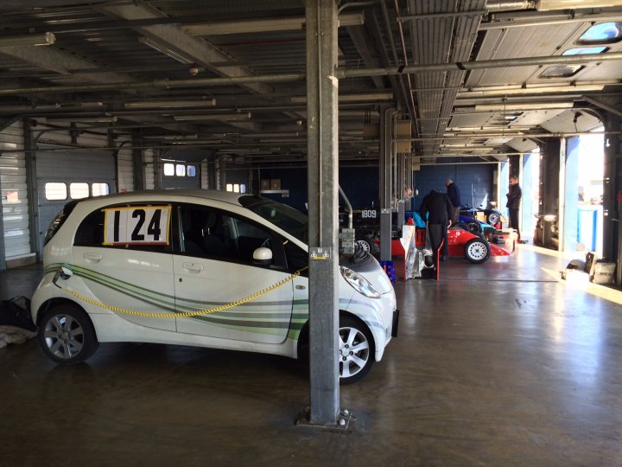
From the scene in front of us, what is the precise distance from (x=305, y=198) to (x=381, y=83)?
2292 cm

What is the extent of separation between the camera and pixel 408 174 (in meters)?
20.3

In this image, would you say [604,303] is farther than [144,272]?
Yes

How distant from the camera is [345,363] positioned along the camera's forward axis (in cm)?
473

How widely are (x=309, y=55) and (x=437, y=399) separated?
309 centimetres

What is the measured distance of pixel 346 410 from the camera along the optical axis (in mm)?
4160

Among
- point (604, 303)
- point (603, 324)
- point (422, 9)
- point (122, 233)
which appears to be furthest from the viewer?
point (604, 303)

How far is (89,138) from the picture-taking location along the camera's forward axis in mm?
14664

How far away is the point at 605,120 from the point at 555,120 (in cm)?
359

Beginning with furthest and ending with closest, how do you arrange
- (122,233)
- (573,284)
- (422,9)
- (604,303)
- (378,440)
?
(573,284), (604,303), (122,233), (422,9), (378,440)

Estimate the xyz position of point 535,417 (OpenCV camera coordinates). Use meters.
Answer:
(1.82, 1.49, 4.07)

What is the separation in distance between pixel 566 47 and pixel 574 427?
525cm

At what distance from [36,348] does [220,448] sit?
3544 mm

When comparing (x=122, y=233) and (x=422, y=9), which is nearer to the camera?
(x=422, y=9)

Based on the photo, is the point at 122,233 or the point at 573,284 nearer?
the point at 122,233

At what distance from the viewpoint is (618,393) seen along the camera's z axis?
178 inches

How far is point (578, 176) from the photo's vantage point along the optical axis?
50.4 feet

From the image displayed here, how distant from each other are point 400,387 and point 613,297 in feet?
19.0

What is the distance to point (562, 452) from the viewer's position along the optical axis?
139 inches

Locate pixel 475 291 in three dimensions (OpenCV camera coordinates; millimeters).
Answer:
(2977, 1055, 9086)

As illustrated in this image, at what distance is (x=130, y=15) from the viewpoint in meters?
5.33

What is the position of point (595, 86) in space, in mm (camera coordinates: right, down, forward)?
(5101, -2640, 9000)

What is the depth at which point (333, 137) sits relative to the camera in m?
3.82
